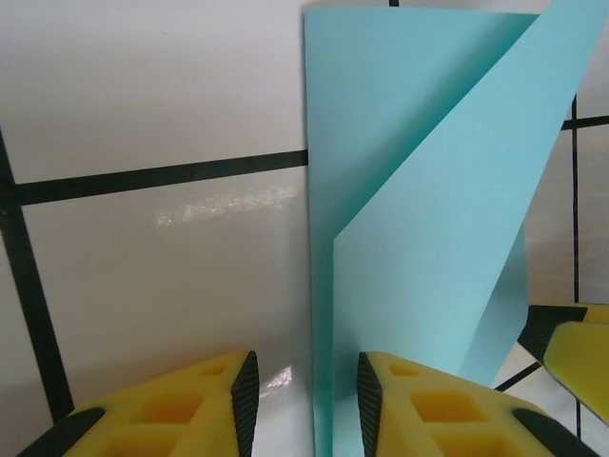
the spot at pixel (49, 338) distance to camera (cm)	7
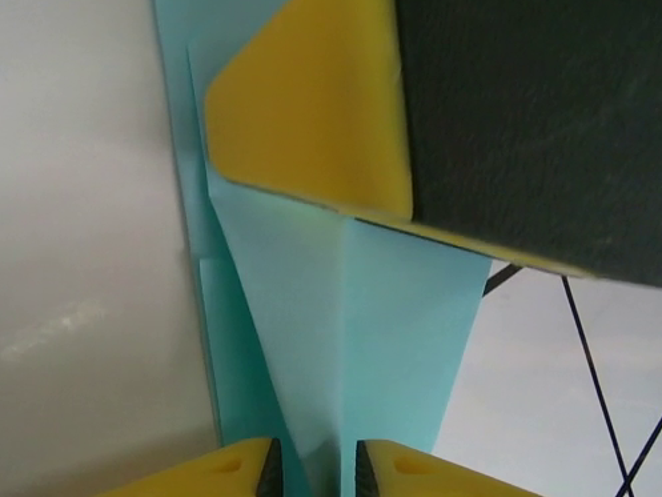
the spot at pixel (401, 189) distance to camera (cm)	6
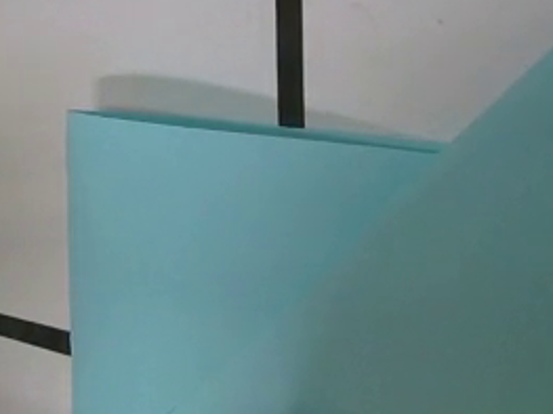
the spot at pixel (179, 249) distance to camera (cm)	11
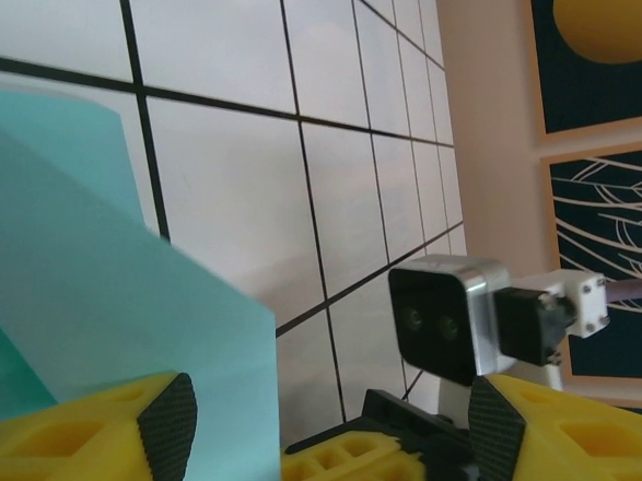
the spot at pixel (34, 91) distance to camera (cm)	11
